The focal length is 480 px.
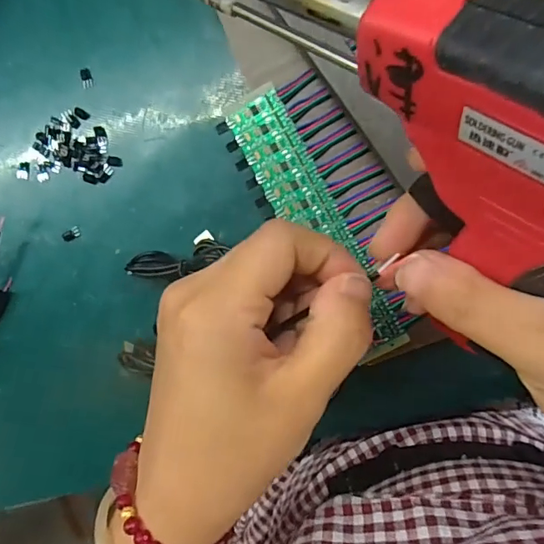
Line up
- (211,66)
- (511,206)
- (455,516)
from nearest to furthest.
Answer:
(511,206)
(455,516)
(211,66)

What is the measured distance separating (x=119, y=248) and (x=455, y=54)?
26.4 cm

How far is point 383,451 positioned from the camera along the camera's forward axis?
1.127ft

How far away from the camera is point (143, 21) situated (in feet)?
1.02

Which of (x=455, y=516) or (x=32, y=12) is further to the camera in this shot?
(x=32, y=12)

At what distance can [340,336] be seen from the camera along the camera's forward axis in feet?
0.54

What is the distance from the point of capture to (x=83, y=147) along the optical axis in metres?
0.32

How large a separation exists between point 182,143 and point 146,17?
0.270ft

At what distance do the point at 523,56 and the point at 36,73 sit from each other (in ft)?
1.05

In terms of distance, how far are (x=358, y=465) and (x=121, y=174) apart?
26.2cm

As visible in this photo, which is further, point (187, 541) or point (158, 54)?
point (158, 54)

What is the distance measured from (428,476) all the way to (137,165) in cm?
26.8

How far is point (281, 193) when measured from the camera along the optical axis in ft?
0.91

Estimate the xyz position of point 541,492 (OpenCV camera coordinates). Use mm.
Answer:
(146, 119, 262)

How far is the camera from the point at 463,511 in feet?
0.80

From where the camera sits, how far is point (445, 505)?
248 mm

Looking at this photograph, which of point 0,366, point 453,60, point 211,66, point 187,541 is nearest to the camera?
point 453,60

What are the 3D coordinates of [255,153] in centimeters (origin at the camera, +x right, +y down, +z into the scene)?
(-0.9, -6.7, 27.6)

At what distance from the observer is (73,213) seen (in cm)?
32.7

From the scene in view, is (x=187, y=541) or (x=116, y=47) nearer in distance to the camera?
(x=187, y=541)

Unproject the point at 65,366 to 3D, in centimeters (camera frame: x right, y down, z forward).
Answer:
(-15.0, 6.9, 35.0)

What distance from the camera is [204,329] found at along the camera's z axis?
0.15 m
